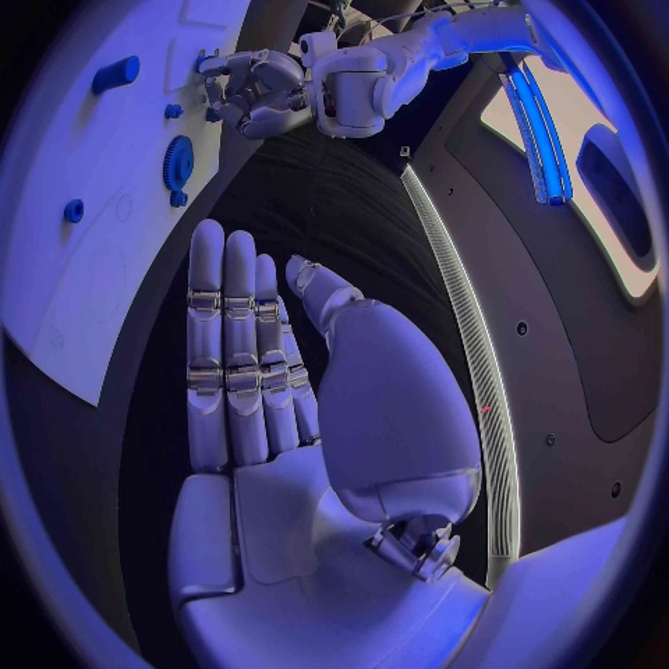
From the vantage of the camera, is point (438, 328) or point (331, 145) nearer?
point (438, 328)

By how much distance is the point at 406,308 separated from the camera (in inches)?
46.15

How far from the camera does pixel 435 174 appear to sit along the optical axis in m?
1.819

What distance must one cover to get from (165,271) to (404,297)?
1265mm

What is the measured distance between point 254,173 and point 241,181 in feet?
0.438

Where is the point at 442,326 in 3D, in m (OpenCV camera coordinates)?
(0.888, -0.055, 1.314)

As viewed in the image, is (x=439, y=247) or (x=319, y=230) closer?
(x=319, y=230)

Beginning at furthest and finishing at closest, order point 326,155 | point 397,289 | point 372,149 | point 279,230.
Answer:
point 372,149
point 326,155
point 397,289
point 279,230

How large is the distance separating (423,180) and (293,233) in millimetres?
2199

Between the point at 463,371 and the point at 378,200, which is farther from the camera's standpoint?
the point at 378,200

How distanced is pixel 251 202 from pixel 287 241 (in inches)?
12.04

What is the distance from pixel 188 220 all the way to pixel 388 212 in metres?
1.745

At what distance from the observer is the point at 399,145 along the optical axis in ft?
7.096

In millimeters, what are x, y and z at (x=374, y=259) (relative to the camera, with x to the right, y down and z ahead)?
(302, -408, 1202)

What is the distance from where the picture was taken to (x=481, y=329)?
47.31 inches

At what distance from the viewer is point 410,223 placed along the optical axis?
1.751 metres

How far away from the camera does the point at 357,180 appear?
5.207 ft

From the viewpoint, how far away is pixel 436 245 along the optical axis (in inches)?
67.96

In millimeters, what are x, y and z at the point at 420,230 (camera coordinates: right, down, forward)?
(1008, -933, 1814)

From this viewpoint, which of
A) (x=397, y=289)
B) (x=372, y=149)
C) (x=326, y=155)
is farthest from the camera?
(x=372, y=149)

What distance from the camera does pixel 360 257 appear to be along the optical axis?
3.757 ft

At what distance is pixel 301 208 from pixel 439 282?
1.337 meters

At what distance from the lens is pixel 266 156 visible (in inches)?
44.74
